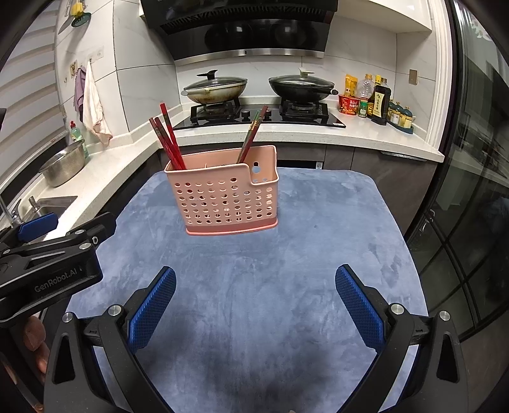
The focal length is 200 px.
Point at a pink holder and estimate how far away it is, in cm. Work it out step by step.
Pixel: (223, 197)
Edge pixels: (175, 197), (277, 186)
Size in pixels = sqrt((277 - 175)^2 + (197 - 186)^2) = 103 px
Physical size ≈ 17.6 cm
Depth = focal length * physical size / size in pixels = 200 * 17.6 / 103 = 34.2 cm
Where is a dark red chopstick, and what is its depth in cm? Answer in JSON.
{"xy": [163, 105], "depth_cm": 26.1}
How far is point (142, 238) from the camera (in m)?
0.379
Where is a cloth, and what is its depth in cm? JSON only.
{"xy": [99, 129], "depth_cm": 60.2}
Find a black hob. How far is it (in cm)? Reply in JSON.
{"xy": [230, 112], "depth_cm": 87.1}
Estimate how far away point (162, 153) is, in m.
0.744
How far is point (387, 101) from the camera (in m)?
0.730
